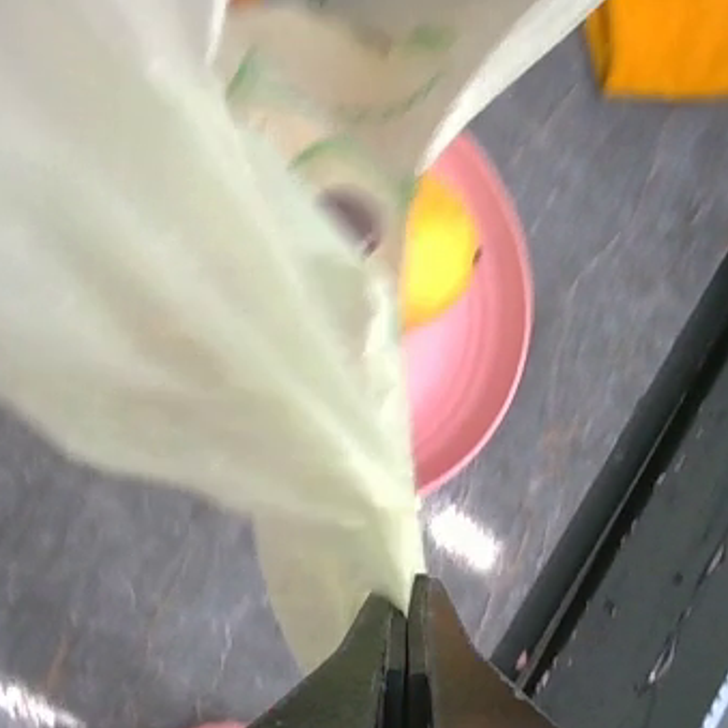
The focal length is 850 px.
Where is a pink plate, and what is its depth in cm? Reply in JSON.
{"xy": [464, 359], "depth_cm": 41.5}
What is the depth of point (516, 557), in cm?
44.7
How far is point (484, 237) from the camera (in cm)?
41.2
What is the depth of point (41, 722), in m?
0.347
